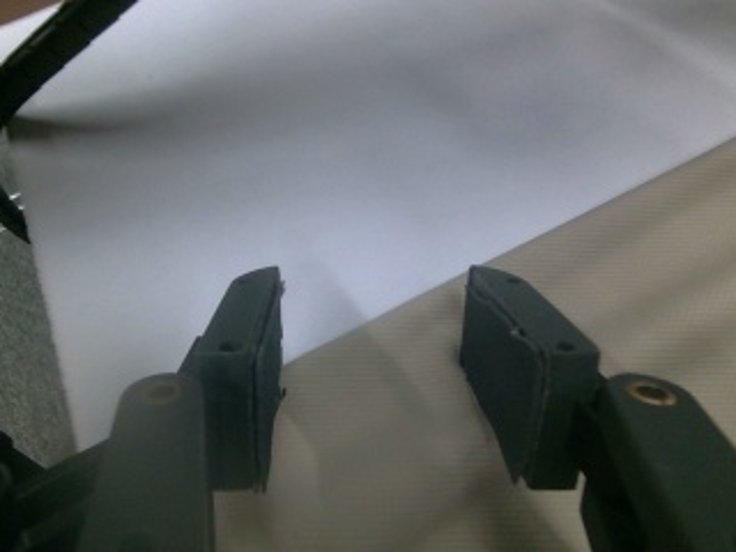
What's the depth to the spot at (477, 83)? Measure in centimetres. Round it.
17

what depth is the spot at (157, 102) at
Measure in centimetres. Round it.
17

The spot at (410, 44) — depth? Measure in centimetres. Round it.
18

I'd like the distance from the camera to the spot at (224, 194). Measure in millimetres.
152

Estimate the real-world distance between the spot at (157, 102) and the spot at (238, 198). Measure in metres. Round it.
0.06

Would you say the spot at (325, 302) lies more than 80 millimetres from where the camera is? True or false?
true

